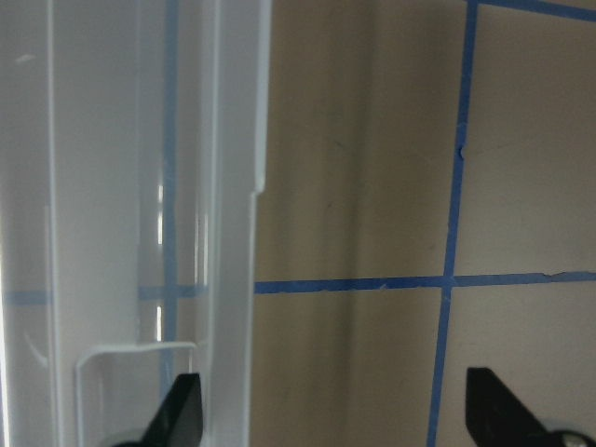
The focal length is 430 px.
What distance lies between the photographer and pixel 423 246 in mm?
374

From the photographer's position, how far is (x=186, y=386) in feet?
0.436

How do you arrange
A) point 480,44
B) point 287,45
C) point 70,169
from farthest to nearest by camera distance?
point 480,44 > point 287,45 > point 70,169

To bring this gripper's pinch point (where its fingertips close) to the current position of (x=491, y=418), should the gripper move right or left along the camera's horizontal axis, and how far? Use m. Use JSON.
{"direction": "right", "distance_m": 0.044}

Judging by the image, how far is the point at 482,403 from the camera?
13.3cm

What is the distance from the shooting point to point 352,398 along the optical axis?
1.248 ft

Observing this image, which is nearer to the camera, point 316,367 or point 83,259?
point 83,259

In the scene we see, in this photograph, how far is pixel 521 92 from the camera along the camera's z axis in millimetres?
374

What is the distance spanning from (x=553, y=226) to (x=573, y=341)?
4.91 inches

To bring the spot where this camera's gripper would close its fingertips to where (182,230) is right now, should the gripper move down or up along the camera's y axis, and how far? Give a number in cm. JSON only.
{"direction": "up", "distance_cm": 5.3}

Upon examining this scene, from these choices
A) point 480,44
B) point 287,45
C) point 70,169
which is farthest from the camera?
point 480,44

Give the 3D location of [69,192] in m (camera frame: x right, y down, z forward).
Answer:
(-0.158, -0.021, 0.297)

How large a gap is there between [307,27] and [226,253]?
18.0 centimetres

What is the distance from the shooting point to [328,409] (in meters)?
0.376

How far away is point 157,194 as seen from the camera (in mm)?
312

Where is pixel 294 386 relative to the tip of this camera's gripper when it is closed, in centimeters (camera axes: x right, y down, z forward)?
(-1.6, 8.0, 20.4)

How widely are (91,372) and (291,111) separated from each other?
24.4 centimetres

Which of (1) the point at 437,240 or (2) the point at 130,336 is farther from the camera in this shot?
(1) the point at 437,240

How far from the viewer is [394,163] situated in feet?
1.165

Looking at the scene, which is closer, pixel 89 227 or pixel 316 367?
pixel 89 227

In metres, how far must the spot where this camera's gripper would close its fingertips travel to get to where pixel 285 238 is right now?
0.189

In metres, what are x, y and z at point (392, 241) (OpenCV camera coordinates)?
(0.078, 0.015, 0.366)

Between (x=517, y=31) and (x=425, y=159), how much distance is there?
0.135 m

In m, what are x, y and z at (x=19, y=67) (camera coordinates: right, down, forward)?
(-0.181, -0.101, 0.278)

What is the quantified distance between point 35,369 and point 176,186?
16.5 centimetres

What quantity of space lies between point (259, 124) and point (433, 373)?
27.2 centimetres

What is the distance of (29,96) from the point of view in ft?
0.926
